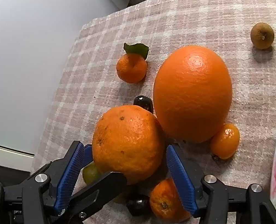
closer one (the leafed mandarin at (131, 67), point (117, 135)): point (117, 135)
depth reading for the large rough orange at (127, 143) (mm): 127
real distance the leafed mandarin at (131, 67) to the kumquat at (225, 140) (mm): 128
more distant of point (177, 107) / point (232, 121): point (232, 121)
